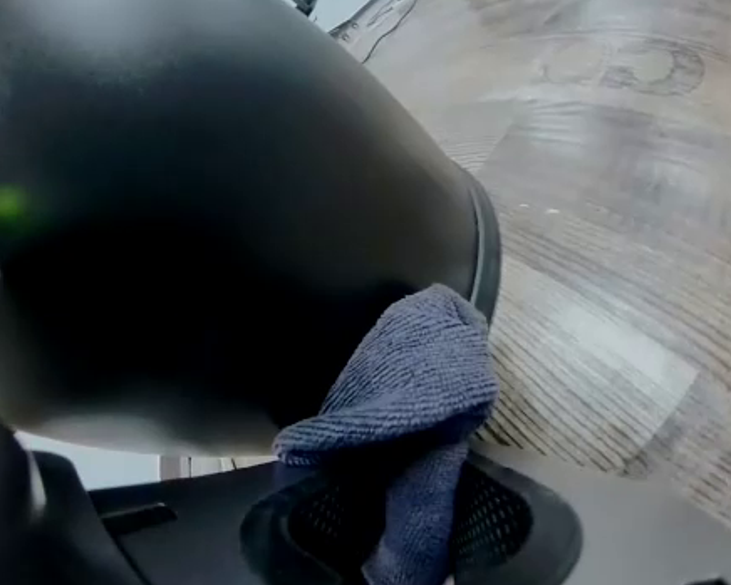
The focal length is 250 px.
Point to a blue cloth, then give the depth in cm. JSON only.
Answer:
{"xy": [409, 389], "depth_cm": 6.9}

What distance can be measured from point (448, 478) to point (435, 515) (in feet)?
0.05

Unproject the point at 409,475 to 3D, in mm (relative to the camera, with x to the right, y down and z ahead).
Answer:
(13, 63, 74)

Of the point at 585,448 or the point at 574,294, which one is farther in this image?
the point at 574,294

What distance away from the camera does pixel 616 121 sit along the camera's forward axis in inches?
2.99

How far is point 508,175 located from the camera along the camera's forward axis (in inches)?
4.70

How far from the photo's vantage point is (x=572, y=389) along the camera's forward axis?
6.8 centimetres

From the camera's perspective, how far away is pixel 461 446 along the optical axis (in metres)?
0.07

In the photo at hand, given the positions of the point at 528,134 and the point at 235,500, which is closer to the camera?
the point at 235,500

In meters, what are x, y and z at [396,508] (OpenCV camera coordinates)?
(0.008, 0.077, 0.072)

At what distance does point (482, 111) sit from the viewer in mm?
152

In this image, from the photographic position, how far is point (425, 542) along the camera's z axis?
65 mm

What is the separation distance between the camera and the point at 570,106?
3.87 inches

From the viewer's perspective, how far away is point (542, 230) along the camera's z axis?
0.316 feet

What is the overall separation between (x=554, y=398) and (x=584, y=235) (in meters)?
0.07

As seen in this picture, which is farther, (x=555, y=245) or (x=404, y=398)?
(x=555, y=245)

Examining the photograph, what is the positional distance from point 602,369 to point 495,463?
0.167 ft

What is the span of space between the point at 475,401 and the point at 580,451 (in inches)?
1.86
